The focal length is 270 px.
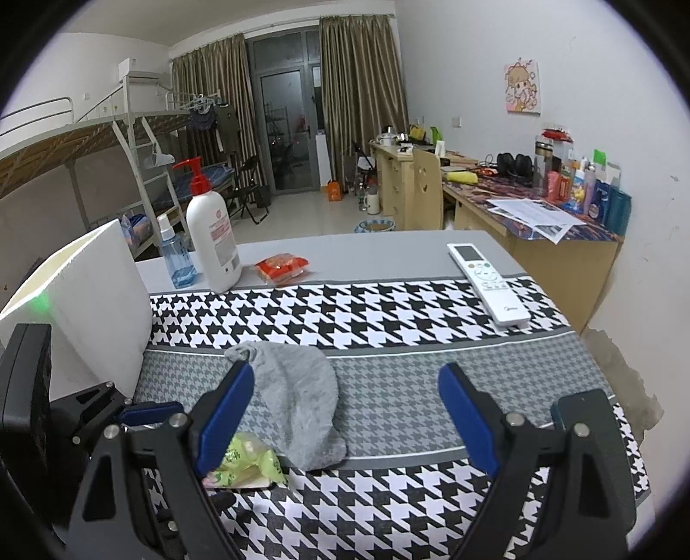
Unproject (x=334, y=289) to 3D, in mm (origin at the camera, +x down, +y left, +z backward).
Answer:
(-5, 14, -348)

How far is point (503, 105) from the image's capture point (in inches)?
39.74

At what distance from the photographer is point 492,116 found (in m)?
1.159

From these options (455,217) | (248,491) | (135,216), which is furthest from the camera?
(135,216)

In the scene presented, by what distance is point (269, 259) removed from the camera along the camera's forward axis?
38.7cm

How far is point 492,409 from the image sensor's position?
0.076m

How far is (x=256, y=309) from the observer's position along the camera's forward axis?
0.327 m

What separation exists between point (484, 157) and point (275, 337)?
1771mm

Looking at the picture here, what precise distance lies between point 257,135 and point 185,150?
1.193 meters

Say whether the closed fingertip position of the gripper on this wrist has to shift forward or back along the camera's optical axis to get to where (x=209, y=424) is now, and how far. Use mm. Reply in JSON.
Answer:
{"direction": "back", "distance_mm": 59}

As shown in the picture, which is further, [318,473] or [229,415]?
[318,473]

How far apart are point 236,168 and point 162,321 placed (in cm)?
371.1

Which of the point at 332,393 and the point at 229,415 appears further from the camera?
the point at 332,393

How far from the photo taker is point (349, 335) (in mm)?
278

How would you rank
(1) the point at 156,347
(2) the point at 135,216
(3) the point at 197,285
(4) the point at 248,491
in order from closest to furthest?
(4) the point at 248,491 < (1) the point at 156,347 < (3) the point at 197,285 < (2) the point at 135,216

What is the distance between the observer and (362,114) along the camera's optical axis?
2.964 metres

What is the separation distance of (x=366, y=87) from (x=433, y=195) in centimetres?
297.8

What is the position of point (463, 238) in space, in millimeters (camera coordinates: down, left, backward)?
(-102, -218, -450)

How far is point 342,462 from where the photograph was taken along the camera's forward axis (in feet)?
0.550

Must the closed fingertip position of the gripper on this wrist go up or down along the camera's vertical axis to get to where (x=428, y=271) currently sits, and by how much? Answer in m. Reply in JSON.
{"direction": "up", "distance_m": 0.069}

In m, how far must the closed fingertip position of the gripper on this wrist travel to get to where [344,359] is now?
0.126

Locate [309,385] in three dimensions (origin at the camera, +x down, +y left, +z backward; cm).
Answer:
(8.0, 3.2, -22.0)

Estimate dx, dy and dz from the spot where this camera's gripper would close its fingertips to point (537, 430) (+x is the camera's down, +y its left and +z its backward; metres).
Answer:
(0.008, -0.061, 0.069)

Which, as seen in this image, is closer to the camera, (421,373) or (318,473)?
(318,473)

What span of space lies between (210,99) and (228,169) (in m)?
1.101

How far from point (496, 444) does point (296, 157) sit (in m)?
4.058

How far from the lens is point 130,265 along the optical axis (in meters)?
0.260
